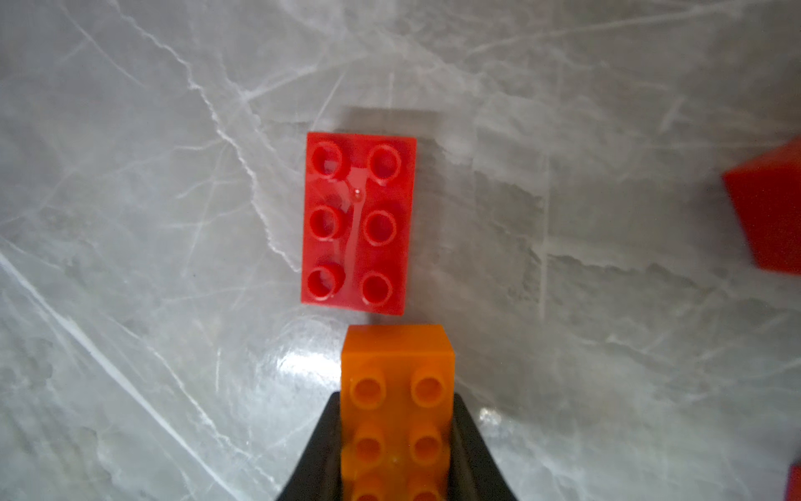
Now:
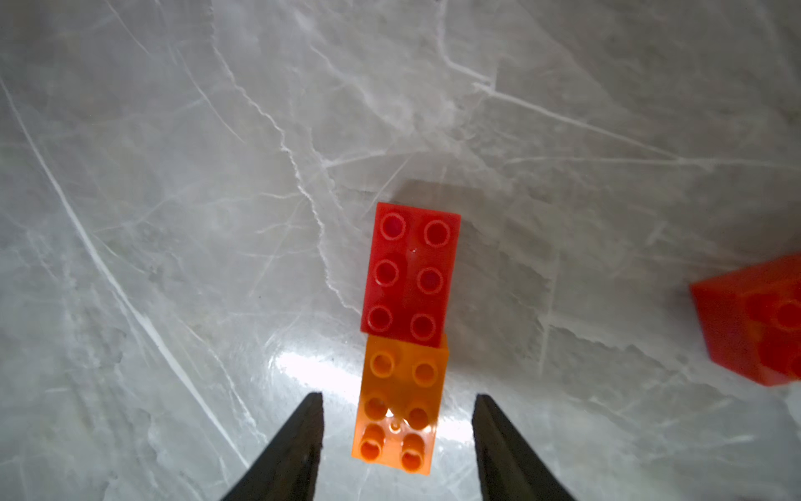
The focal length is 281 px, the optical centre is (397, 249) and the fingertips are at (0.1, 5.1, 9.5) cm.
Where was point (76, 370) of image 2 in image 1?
[6, 392]
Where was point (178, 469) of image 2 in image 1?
[138, 489]
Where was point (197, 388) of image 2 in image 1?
[142, 393]
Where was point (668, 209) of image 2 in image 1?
[685, 79]
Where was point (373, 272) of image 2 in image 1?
[308, 224]
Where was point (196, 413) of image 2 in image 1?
[146, 423]
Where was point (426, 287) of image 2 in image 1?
[376, 236]
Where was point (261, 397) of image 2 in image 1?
[216, 393]
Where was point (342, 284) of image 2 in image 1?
[288, 244]
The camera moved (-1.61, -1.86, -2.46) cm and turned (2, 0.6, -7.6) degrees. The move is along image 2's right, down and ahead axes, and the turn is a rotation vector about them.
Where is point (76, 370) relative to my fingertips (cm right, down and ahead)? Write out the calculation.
Same point in image 1: (6, 392)
Lens distortion: small
Corrected for the turn = (6, 392) rotated by (-2, -0.6, 7.6) degrees = (-26, 352)
Disparity in x = -26 - 76 = -102 px
Pixels from centre = -26 - 397 = -423 px
Depth = (focal length · move right - pixels from centre · move ahead) / disparity = (281 · (-1.61) - (-423) · (-2.46)) / (-102) = (-452.41 - 1040.58) / (-102) = -1492.99 / (-102) = 14.6 cm
Right of the camera ≈ -16.8 cm
Down from the camera ≈ 5.9 cm
Offset = (right, down, depth) - fingertips = (-16.8, 5.9, 14.6) - (0.1, 5.1, 9.5) = (-16.9, 0.8, 5.1) cm
Between the fingers? no
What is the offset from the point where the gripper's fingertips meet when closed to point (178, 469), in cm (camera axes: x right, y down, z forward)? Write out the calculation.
Same point in image 1: (138, 489)
Lens distortion: small
Corrected for the turn = (138, 489) rotated by (-2, -0.6, 7.6) degrees = (93, 471)
Disparity in x = 93 - 178 = -85 px
Pixels from centre = 93 - 397 = -304 px
Depth = (focal length · move right - pixels from centre · move ahead) / disparity = (281 · (-1.61) - (-304) · (-2.46)) / (-85) = (-452.41 - 747.84) / (-85) = -1200.25 / (-85) = 14.1 cm
Right of the camera ≈ -11.0 cm
Down from the camera ≈ 10.3 cm
Offset = (right, down, depth) - fingertips = (-11.0, 10.3, 14.1) - (0.1, 5.1, 9.5) = (-11.1, 5.2, 4.6) cm
Between the fingers? no
